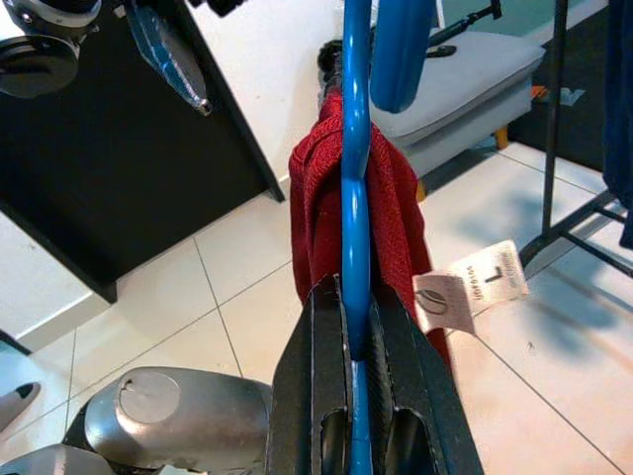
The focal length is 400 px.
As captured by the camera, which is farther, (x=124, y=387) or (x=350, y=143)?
(x=124, y=387)

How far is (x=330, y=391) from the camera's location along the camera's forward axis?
67mm

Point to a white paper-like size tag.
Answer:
(475,283)

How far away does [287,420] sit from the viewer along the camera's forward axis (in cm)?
6.6

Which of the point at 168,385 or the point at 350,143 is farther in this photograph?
the point at 168,385

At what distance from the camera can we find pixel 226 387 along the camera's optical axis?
36.5 cm

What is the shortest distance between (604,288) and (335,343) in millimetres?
1089

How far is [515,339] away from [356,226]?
0.965 metres

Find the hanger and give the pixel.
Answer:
[356, 149]

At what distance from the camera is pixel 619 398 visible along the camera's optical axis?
77.1 centimetres

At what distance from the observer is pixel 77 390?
121.6 cm

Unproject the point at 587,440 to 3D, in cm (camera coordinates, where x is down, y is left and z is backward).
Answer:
(39.9, -51.9, -74.1)

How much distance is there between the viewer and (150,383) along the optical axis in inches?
13.16

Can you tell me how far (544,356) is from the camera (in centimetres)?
86.3

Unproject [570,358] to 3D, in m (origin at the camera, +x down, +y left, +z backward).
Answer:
(0.279, -0.554, -0.845)

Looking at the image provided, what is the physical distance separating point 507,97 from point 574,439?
800mm

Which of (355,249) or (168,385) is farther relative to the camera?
(168,385)

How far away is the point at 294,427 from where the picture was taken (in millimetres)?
64

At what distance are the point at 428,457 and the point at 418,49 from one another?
78 mm
